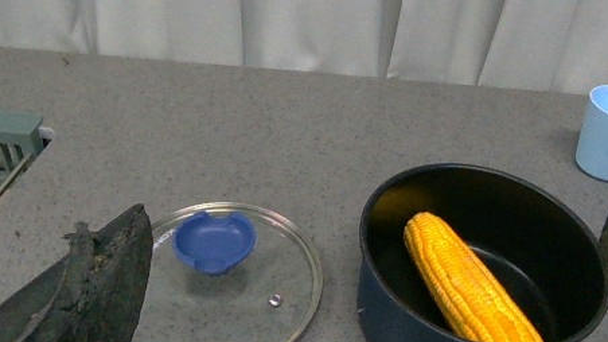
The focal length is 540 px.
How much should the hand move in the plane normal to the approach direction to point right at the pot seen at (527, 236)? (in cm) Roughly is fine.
Go 16 centimeters right and 22 centimeters down.
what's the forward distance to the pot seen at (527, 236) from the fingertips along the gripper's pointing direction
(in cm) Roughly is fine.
Close to 25 centimeters.
